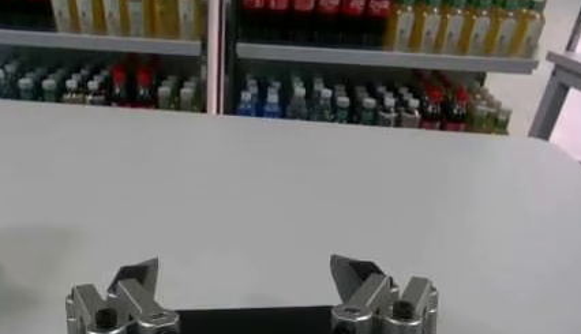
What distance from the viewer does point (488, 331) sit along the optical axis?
0.940 ft

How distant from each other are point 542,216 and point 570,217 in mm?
27

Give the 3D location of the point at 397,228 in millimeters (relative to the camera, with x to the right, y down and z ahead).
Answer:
(89, 52, 384)

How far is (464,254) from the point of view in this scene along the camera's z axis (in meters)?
0.361

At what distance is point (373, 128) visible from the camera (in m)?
0.583

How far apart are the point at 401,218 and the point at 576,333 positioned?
0.488 ft

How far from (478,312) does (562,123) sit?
2.233 metres

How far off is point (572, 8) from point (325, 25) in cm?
73.0

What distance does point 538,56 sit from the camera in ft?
4.648

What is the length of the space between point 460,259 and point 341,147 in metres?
0.206

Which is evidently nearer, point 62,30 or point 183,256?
point 183,256

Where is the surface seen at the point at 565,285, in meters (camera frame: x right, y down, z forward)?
(0.200, 0.087, 0.338)

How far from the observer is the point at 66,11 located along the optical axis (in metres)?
1.267

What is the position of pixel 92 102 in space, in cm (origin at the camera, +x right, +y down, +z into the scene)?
(-61.1, -19.7, 135.2)

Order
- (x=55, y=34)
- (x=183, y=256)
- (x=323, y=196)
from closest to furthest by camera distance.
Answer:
(x=183, y=256) < (x=323, y=196) < (x=55, y=34)

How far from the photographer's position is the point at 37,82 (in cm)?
137.1

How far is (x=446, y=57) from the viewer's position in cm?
137.0

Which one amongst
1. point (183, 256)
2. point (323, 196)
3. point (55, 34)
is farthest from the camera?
point (55, 34)

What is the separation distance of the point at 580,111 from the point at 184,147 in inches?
87.74

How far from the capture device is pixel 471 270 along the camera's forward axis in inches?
13.45

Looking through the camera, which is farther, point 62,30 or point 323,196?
point 62,30

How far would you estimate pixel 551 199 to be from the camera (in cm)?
45.5
